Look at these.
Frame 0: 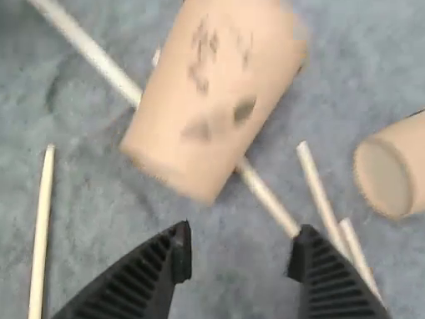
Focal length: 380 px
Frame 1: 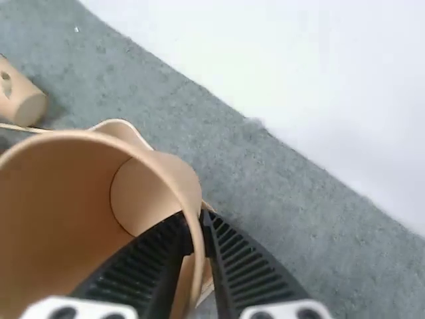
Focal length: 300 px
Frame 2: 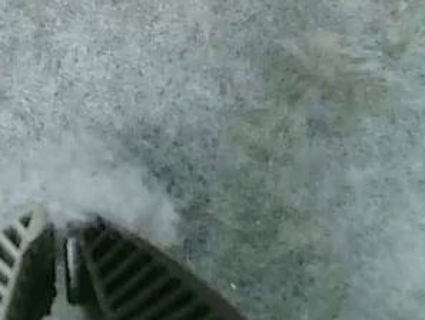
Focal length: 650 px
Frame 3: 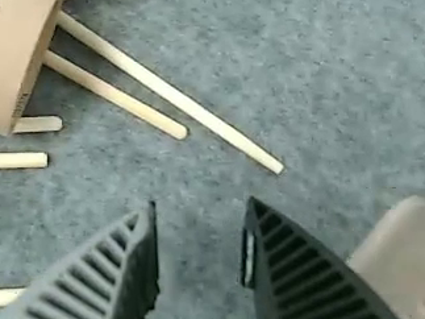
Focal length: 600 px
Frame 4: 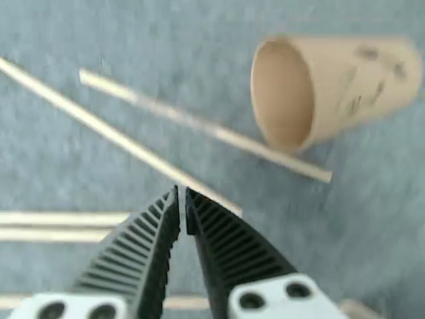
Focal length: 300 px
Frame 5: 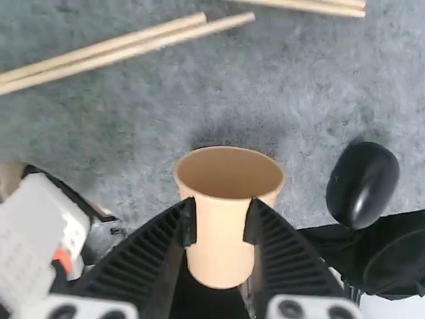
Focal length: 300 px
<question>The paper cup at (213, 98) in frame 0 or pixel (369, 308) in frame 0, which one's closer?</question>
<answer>pixel (369, 308) in frame 0</answer>
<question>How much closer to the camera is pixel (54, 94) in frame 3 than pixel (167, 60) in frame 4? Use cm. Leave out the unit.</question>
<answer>3.2</answer>
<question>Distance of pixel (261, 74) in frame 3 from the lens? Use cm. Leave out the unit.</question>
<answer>22.5</answer>
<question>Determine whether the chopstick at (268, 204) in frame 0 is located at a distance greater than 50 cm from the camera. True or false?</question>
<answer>False</answer>
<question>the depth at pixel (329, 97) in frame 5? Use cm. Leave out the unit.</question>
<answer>24.1</answer>
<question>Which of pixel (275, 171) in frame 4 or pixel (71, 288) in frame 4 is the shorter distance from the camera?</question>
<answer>pixel (71, 288) in frame 4</answer>
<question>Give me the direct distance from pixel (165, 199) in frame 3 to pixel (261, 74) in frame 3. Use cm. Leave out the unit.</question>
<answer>6.1</answer>
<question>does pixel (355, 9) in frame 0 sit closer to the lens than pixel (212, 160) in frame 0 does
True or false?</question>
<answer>False</answer>
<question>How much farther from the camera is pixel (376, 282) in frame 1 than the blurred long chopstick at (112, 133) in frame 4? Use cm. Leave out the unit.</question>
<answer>13.2</answer>
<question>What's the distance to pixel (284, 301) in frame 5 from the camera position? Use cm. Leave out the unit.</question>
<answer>7.6</answer>
